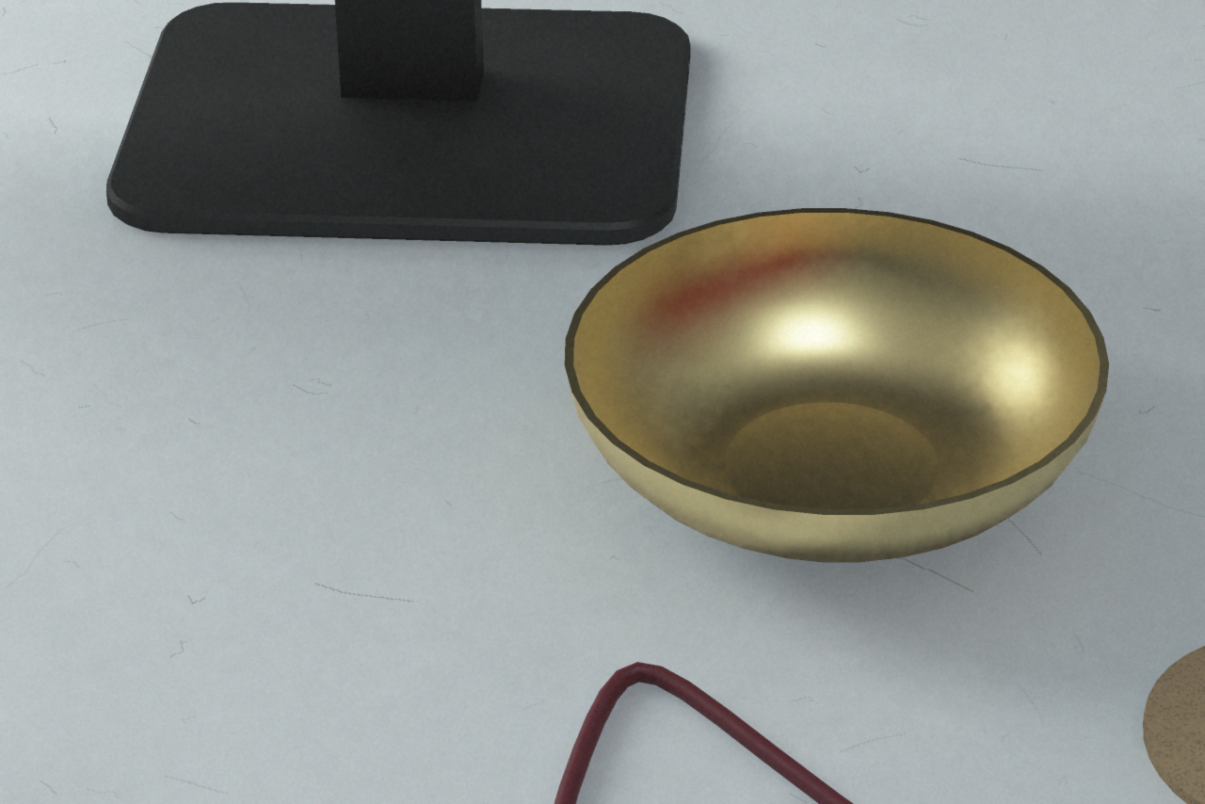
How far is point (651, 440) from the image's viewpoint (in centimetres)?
111.3

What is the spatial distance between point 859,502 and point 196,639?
22.6 cm

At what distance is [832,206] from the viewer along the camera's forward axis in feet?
4.123

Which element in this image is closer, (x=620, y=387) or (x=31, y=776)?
(x=31, y=776)

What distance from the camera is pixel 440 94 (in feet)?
4.281

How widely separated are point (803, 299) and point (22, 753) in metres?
0.330

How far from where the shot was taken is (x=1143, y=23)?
137.3 centimetres

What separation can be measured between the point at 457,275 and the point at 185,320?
103 mm

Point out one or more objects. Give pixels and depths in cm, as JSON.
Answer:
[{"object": "bowl", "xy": [835, 380], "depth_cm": 115.2}]

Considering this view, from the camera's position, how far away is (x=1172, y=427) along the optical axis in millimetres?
1136

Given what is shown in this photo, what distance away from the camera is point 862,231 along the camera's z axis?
3.804 feet

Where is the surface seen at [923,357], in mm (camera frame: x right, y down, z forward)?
(113, -16, 1151)

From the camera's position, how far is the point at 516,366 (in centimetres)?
117.0

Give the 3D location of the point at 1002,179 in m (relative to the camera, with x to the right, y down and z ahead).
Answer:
(0.155, -0.087, 1.272)

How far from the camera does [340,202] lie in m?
1.243

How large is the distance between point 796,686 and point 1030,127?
0.360m

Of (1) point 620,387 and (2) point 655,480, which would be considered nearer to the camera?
(2) point 655,480

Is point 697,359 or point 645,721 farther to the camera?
point 697,359
